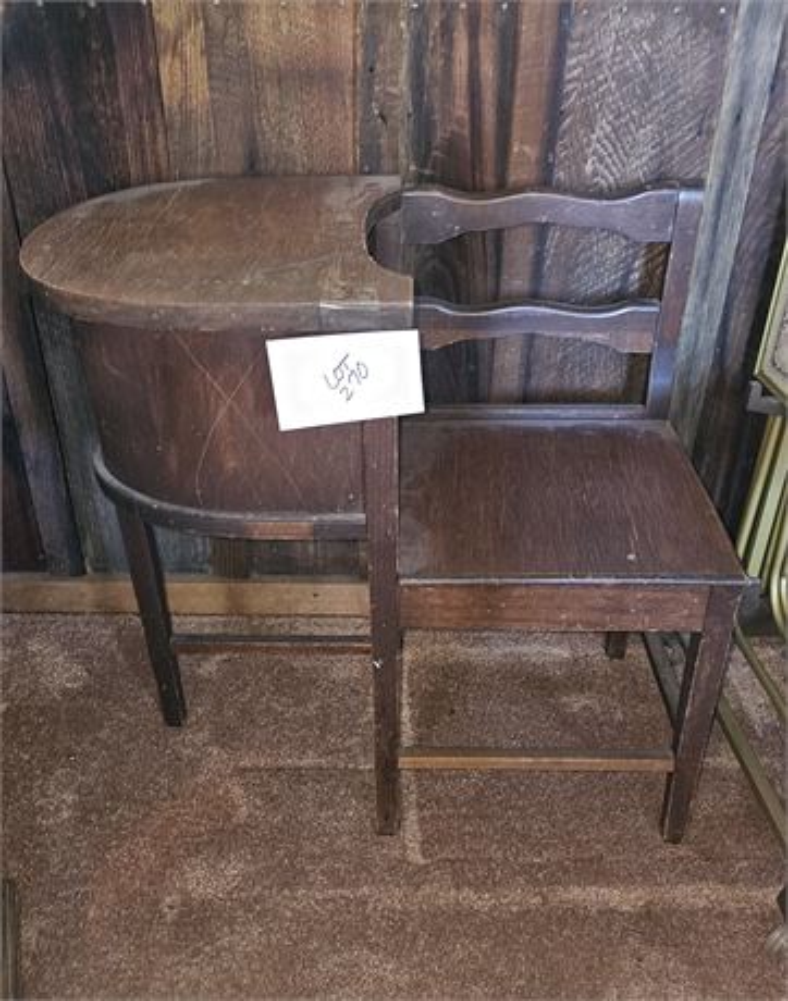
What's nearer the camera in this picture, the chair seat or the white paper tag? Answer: I'd say the white paper tag.
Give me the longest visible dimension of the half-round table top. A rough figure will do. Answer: Around 0.4m, longest side.
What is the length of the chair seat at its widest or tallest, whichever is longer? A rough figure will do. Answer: Estimated 0.4m.
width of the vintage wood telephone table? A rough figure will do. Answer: Just about 0.9m.
